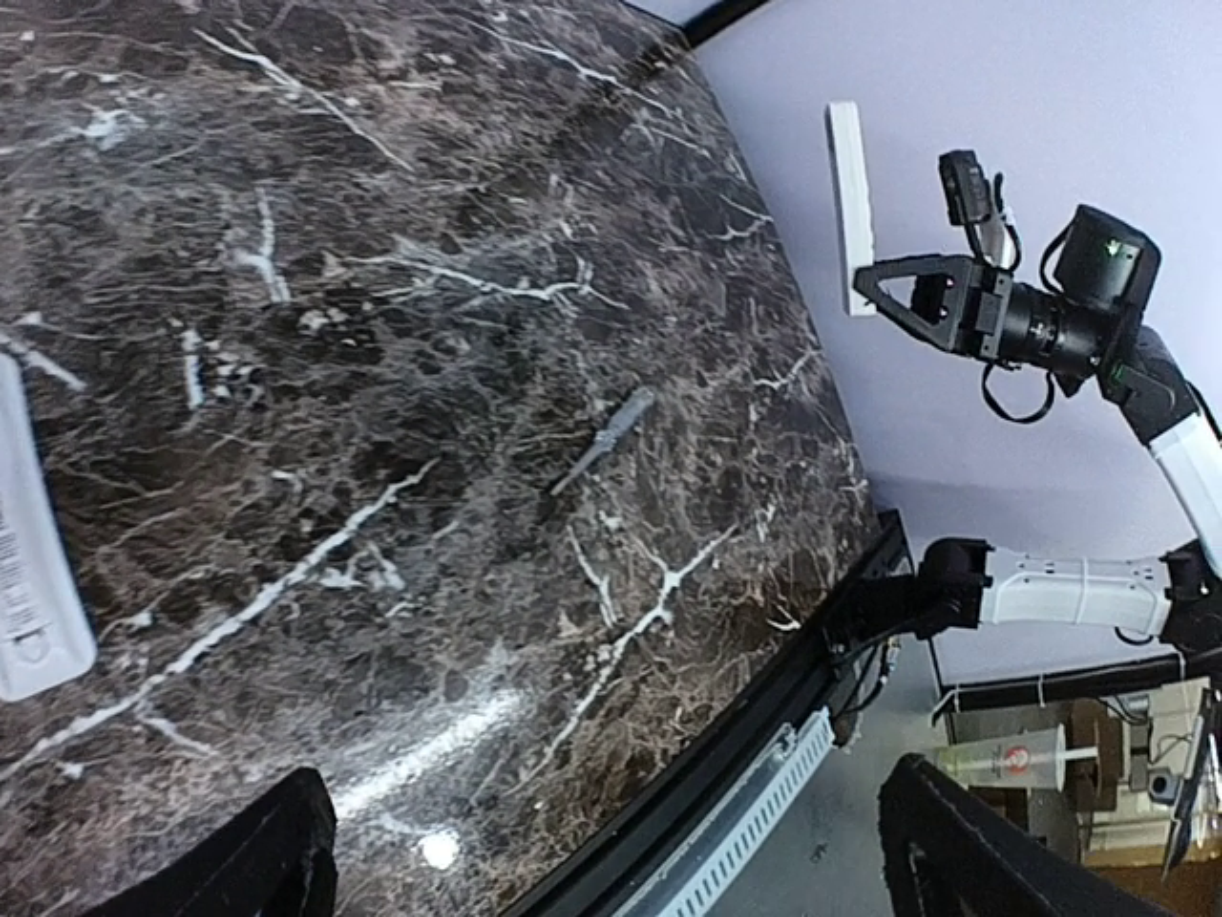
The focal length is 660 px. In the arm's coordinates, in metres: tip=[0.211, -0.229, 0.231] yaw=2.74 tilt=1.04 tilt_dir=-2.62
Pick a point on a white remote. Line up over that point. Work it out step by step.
White remote: at (48, 648)
Going straight down, the gripper lands at: (240, 713)
Gap right in the image ≈ -0.086 m
Gap up in the image ≈ 0.017 m
Image right, in the arm's axes = (cos(yaw), sin(yaw)) = (cos(2.74), sin(2.74)) = (-0.920, 0.391)
Image up, in the arm's axes = (-sin(yaw), cos(yaw)) = (-0.391, -0.920)
Move = gap right × image right + gap up × image up = -0.086 × (-0.920, 0.391) + 0.017 × (-0.391, -0.920) = (0.072, -0.049) m
New position = tip + move = (0.211, -0.229) + (0.072, -0.049) = (0.283, -0.278) m
Distance to move = √(0.072² + (-0.049)²) = 0.087 m
Already lined up (within 0.02 m)? 0.087 ≥ 0.02, so no
